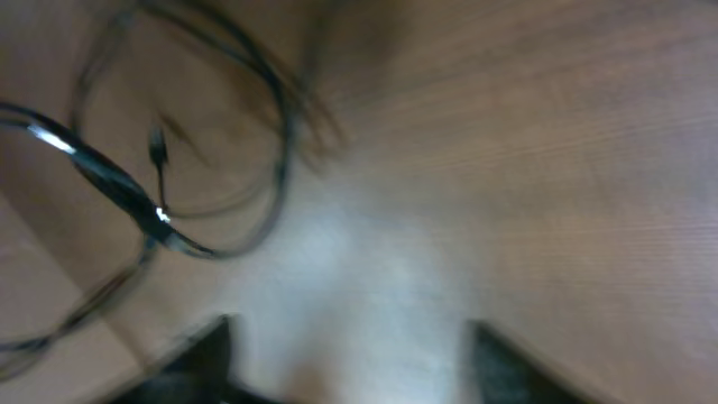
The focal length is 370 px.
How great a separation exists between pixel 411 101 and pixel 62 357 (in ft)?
3.163

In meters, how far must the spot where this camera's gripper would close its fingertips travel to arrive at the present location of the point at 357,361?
0.256

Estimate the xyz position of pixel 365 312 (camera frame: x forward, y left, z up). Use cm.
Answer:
(28.0, -0.7, -8.6)

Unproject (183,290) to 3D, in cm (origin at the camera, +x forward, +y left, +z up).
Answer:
(46.8, 22.3, -11.5)

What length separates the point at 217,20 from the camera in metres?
0.211

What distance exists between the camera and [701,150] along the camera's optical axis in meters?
0.126

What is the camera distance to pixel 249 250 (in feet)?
1.072

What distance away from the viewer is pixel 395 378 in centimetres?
30.7

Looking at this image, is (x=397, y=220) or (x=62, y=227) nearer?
(x=397, y=220)

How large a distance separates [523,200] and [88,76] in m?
0.370

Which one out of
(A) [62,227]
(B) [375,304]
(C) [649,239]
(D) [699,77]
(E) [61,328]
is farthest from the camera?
(E) [61,328]

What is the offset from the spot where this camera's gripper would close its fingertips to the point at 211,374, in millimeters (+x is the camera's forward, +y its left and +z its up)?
(-25, 28, 1)

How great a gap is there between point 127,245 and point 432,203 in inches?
18.40

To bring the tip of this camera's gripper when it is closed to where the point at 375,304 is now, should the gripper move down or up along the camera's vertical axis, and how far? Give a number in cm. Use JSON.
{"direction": "down", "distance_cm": 4.2}

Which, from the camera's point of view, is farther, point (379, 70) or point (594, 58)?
point (379, 70)

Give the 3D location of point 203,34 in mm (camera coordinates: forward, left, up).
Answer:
(223, 94, 103)

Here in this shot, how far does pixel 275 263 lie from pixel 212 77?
0.156 meters

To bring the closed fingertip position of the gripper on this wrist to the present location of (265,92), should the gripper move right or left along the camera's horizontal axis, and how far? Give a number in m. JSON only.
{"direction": "left", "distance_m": 0.055}

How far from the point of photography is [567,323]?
7.50 inches

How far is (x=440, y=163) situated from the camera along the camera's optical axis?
182 millimetres

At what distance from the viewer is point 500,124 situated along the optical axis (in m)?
0.157

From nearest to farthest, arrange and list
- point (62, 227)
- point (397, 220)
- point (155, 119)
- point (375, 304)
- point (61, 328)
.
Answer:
1. point (397, 220)
2. point (375, 304)
3. point (155, 119)
4. point (62, 227)
5. point (61, 328)

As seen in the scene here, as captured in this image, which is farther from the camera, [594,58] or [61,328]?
[61,328]

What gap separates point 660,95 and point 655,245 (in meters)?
0.063

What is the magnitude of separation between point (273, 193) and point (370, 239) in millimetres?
82

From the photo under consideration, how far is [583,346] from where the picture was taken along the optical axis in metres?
0.192

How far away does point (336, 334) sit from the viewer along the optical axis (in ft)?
1.057
